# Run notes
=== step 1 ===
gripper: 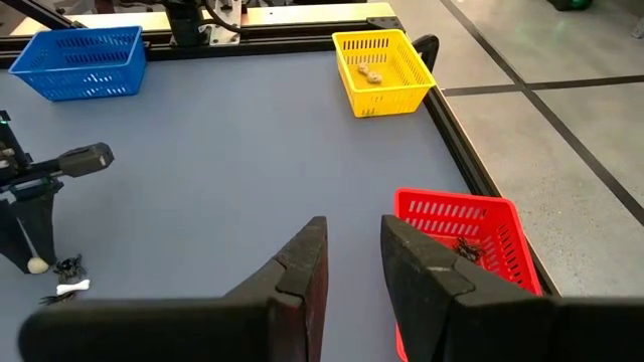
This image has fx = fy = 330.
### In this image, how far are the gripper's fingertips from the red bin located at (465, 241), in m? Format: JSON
{"result_m": 0.268}

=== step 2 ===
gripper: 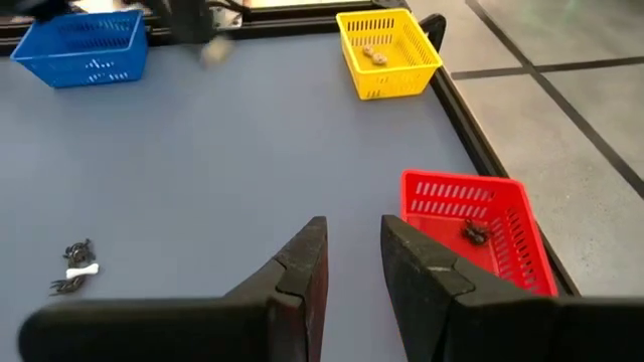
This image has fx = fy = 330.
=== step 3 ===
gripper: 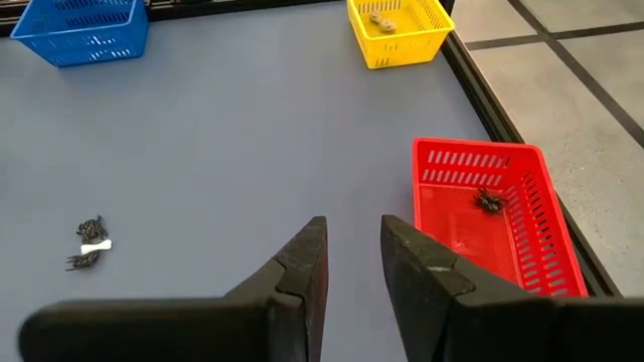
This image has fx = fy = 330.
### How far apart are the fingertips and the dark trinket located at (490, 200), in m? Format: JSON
{"result_m": 0.258}

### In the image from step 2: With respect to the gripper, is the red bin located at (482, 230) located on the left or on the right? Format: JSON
{"result": "right"}

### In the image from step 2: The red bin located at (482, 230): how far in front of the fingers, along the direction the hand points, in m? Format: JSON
{"result_m": 0.190}

